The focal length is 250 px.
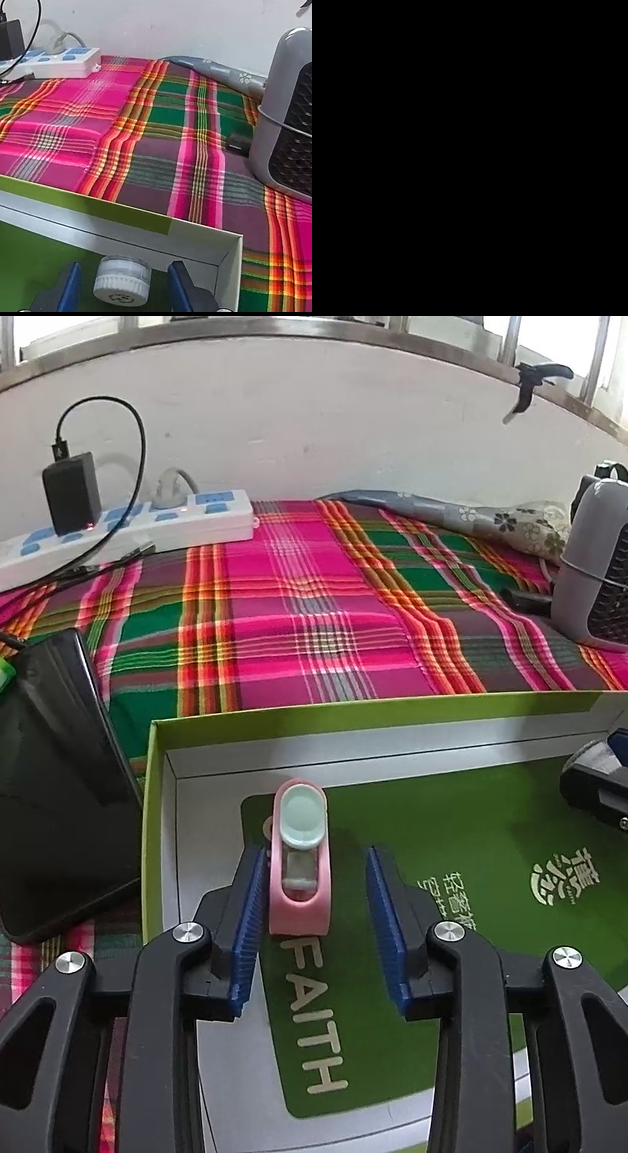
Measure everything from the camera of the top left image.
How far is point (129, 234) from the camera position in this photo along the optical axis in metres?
0.135

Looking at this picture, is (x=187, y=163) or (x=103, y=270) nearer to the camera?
(x=103, y=270)

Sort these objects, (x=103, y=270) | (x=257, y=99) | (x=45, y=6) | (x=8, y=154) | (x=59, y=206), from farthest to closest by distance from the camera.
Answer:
(x=45, y=6) > (x=257, y=99) > (x=8, y=154) > (x=59, y=206) > (x=103, y=270)

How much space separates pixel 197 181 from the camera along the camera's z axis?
19.2 cm

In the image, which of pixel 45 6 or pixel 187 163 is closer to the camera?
pixel 187 163

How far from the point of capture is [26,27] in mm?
413

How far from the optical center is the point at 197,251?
13.1 cm

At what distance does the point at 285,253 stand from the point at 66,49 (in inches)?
15.63

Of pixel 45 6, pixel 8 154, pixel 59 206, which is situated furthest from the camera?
pixel 45 6

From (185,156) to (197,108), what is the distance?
99mm

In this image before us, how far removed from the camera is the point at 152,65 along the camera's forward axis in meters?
0.382

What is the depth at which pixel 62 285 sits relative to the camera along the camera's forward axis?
0.084m

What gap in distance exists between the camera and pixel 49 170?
0.616 feet

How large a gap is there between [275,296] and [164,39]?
1.291 ft

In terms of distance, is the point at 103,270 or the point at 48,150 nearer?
the point at 103,270

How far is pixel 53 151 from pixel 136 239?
4.58 inches

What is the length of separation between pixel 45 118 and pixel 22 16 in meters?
0.327

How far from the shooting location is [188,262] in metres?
0.137

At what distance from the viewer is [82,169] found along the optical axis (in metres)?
0.191

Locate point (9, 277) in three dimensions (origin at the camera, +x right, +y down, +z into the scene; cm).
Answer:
(-8.4, 6.8, 11.5)

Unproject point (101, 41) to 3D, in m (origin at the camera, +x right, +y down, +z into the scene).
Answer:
(-0.090, -0.212, 0.417)

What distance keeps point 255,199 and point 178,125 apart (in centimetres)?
10.9

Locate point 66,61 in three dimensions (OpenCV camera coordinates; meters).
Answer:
(-0.118, -0.137, 0.320)
